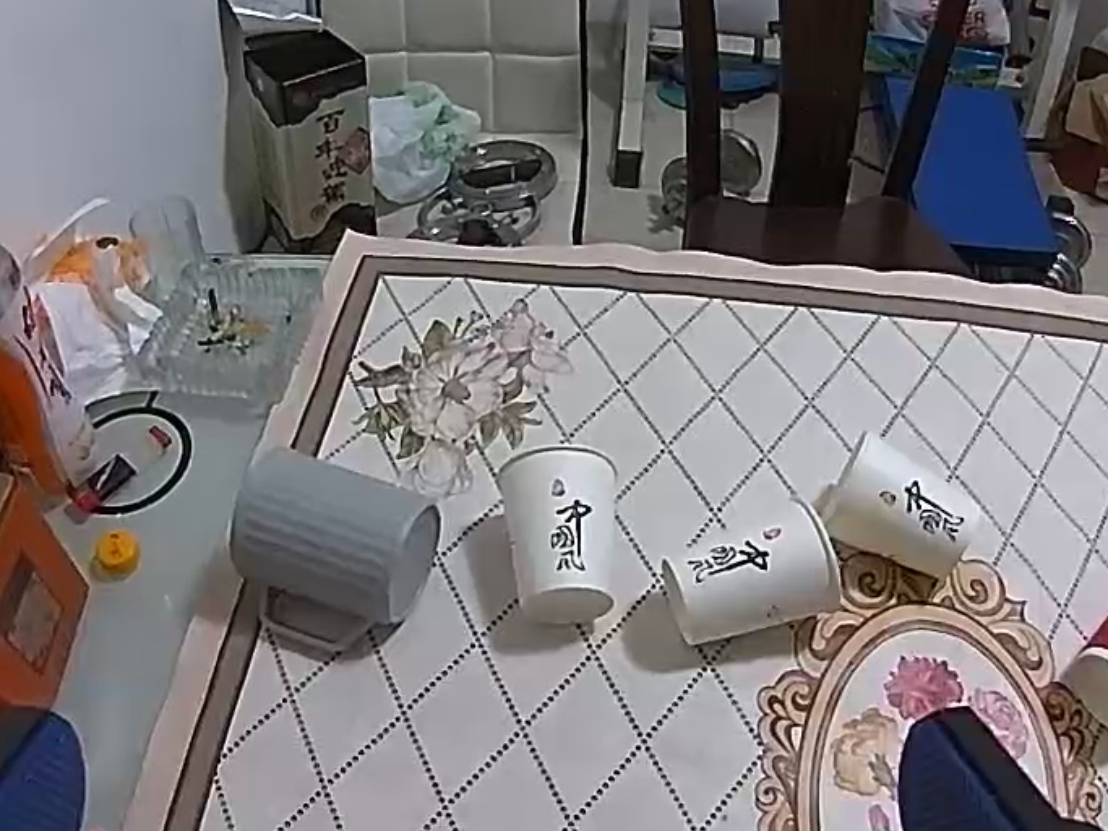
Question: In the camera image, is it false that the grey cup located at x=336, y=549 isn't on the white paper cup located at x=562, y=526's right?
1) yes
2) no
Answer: 2

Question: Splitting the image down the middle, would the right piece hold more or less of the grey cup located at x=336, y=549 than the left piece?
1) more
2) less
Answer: 2

